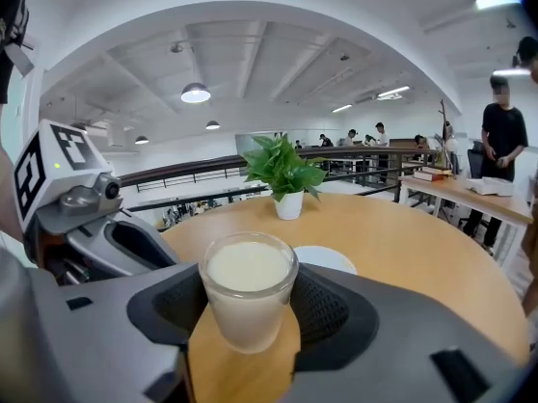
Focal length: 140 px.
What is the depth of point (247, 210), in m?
0.608
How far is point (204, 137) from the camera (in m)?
5.191
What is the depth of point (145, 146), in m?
4.819
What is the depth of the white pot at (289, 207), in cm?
47.9
